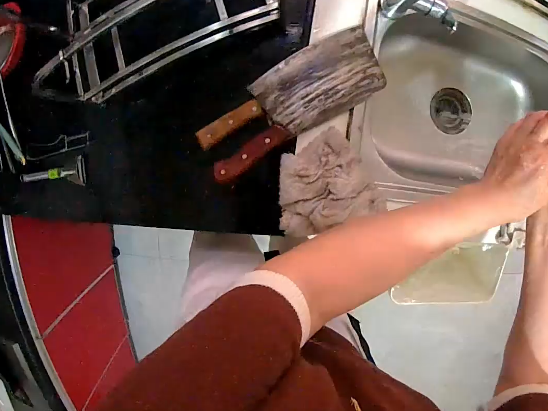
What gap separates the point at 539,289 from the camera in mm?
250

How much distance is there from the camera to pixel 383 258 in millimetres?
269

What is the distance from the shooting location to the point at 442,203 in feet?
0.914

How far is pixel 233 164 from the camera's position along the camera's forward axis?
18.42 inches

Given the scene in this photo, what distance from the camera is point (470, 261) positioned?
68.5cm

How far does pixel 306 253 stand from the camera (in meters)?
0.272

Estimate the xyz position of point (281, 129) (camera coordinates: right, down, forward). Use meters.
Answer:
(0.009, -0.111, 0.463)

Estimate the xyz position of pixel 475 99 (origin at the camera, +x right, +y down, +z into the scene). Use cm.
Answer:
(44.0, -25.2, 59.0)

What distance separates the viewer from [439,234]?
0.899 feet

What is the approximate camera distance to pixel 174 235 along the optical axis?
4.465ft

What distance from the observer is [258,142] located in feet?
1.527
